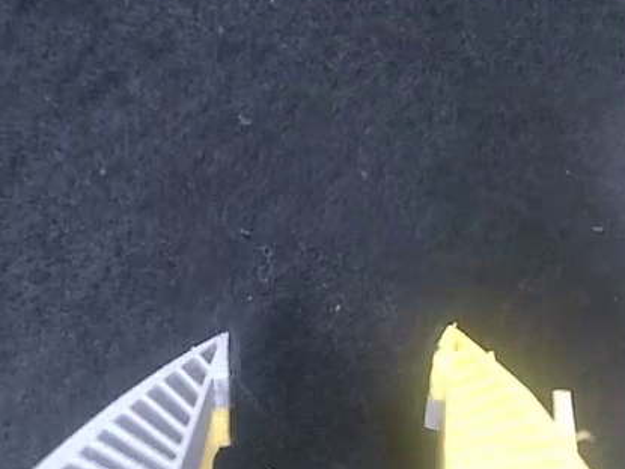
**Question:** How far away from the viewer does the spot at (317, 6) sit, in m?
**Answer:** 0.148 m

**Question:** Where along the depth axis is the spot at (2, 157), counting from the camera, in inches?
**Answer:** 5.2 in

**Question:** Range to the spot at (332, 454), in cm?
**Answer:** 14.3 cm

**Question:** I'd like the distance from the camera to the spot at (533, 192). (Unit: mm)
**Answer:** 156 mm

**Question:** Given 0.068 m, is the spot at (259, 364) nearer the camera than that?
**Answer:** no

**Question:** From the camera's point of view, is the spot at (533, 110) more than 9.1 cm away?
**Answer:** yes

